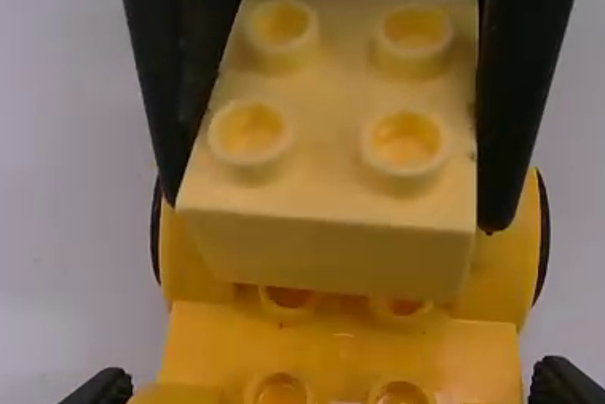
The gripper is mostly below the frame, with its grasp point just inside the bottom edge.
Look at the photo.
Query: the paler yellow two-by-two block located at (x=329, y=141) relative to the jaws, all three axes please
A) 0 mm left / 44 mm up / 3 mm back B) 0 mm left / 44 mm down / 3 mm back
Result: A
